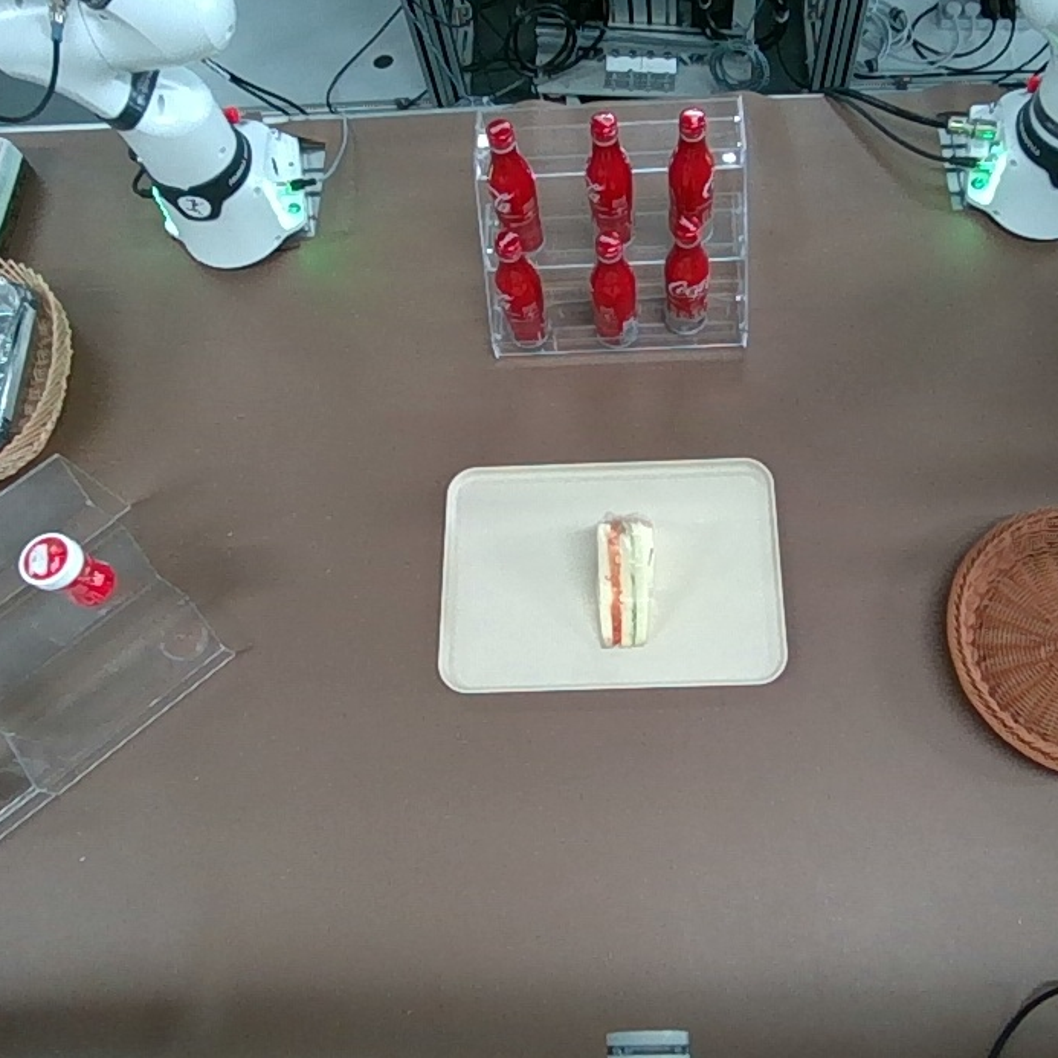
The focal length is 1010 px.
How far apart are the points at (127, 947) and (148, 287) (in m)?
0.791
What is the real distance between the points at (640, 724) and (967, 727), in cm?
33.8
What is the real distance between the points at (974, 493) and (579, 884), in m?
0.605
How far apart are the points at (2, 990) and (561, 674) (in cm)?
62.1
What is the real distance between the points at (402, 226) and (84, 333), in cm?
42.0
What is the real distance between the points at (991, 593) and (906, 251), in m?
0.459
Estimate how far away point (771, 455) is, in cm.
116.2
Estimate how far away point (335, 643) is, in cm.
110.6
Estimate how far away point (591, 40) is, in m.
2.252
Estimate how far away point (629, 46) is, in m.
2.271
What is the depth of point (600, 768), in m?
1.039
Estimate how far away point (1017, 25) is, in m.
2.250
